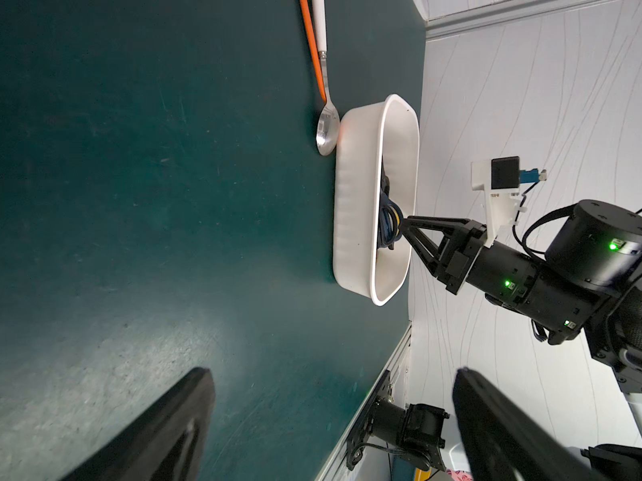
### How much do the fingers need to go left or right to get in line with the orange stick at [313, 54]? Use cm. Roughly is fine.
2 centimetres left or so.

### The white-handled spoon at [327, 129]: offset from the fingertips, in the hand frame? Use cm. Roughly is fine.
1 centimetre left, 5 centimetres up and 25 centimetres forward to get there.

### How far does the arm still need to advance before the fingertips are even with the orange stick at [313, 54]? Use cm. Roughly is fine.
Close to 25 centimetres.

